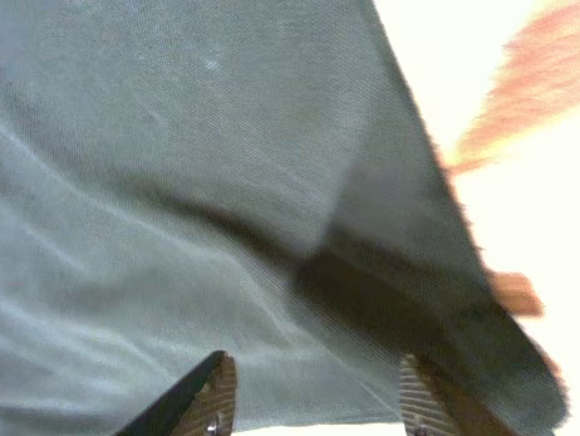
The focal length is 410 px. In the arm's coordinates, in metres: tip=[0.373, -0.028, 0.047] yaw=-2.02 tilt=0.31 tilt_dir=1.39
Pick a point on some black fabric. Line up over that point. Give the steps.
Black fabric: at (185, 199)
Where the gripper would land: (364, 251)
Error right in the picture ≈ -0.070 m
Error up in the picture ≈ 0.010 m
Picture right, in the arm's axes = (cos(yaw), sin(yaw)) = (cos(-2.02), sin(-2.02)) = (-0.434, -0.901)
Picture up, in the arm's axes = (-sin(yaw), cos(yaw)) = (0.901, -0.434)
Move = error right * picture right + error up * picture up = -0.070 * (-0.434, -0.901) + 0.010 * (0.901, -0.434) = (0.039, 0.059) m
New position = tip + move = (0.373, -0.028) + (0.039, 0.059) = (0.412, 0.031) m
Length of the move = sqrt(0.039^2 + 0.059^2) = 0.071 m
Lined up before moving (within 0.02 m)? 0.071 >= 0.02, so no
